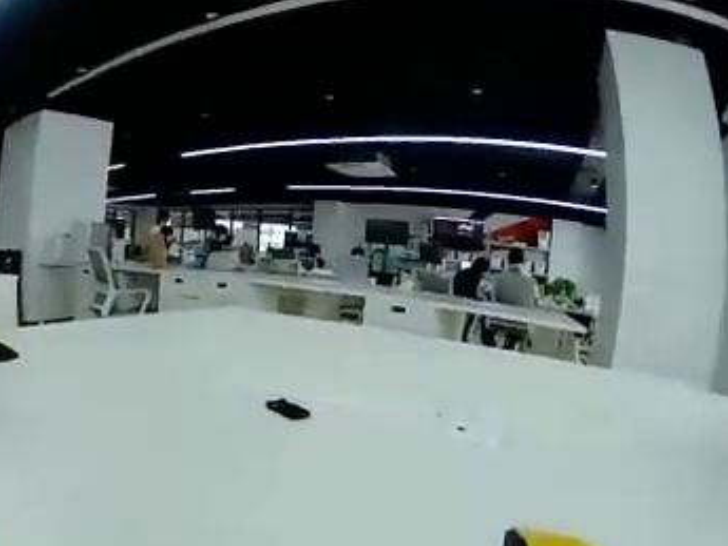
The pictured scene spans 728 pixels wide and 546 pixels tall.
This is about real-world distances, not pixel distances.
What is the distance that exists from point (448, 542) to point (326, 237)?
200.40 inches

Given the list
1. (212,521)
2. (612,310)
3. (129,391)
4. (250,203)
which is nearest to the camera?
(212,521)

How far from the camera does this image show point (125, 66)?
136.85 inches

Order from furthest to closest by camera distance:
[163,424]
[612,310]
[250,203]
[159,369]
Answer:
[250,203] → [612,310] → [159,369] → [163,424]

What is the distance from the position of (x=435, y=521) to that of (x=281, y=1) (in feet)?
10.635

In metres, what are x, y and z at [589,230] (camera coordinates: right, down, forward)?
(2.997, -0.651, 5.325)

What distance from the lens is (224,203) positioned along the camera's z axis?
5.387 metres

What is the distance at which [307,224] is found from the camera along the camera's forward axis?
17.505 feet

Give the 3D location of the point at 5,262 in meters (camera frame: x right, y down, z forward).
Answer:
(-3.811, -0.279, 3.704)

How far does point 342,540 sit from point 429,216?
527.4cm

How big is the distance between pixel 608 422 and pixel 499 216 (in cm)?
536.7

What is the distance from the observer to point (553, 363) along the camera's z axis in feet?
2.634

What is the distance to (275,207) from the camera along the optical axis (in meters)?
5.367

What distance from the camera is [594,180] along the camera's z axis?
5.247m

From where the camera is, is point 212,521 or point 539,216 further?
point 539,216

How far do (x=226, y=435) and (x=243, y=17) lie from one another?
3.371 meters

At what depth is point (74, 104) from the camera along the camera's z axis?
161.67 inches

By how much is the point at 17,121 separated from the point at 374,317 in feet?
15.943

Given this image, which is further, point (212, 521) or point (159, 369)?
point (159, 369)

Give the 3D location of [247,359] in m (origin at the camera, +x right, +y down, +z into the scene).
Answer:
(-0.151, 0.113, 0.562)

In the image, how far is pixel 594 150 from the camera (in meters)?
4.379

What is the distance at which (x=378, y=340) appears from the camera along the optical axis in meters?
0.831
